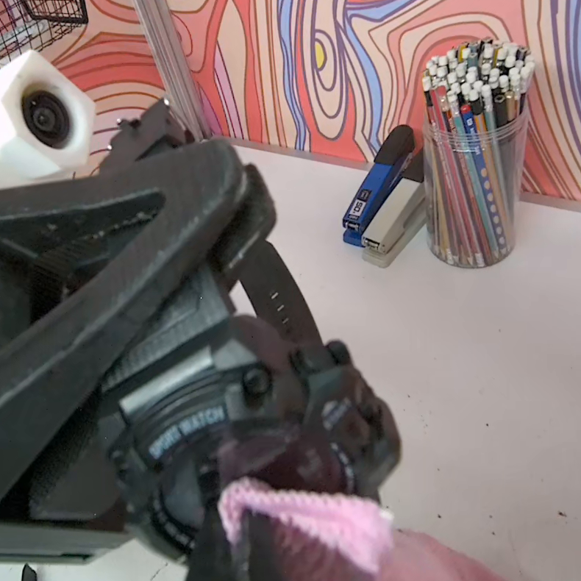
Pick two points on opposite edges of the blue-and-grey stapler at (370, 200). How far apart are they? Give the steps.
True size: about 15.5 cm
Edge pixels: (348, 243), (409, 127)
Size in the image = sqrt((409 - 348)^2 + (243 - 127)^2) = 131 px
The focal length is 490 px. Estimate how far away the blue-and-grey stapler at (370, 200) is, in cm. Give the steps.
Depth = focal length * true size / size in the image = 490 * 15.5 / 131 = 58.0 cm
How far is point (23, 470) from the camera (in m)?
0.096
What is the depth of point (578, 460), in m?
0.362
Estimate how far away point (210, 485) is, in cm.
9.7
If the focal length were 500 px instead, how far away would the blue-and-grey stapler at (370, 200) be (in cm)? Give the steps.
Depth = focal length * true size / size in the image = 500 * 15.5 / 131 = 59.2 cm
